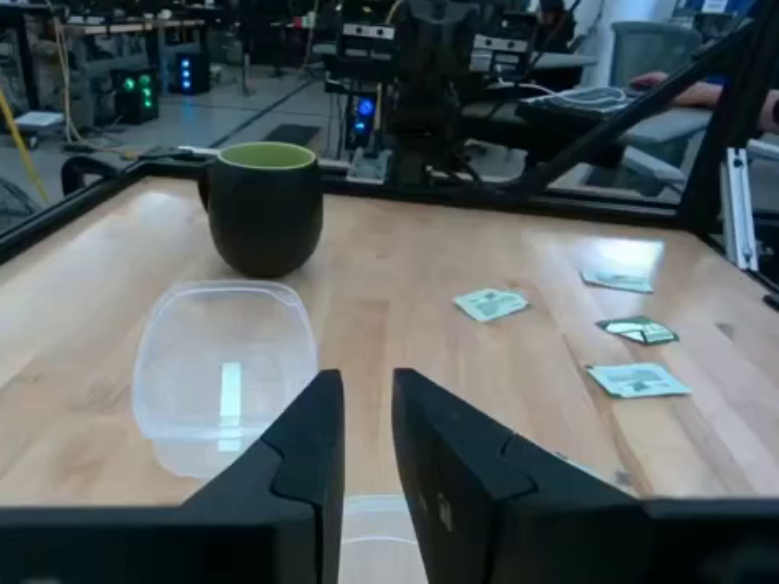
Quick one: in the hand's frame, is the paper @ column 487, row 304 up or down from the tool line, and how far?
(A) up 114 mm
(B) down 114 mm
(B)
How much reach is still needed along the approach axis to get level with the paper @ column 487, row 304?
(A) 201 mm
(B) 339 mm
(B)
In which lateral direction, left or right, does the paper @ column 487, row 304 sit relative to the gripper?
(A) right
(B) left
(A)
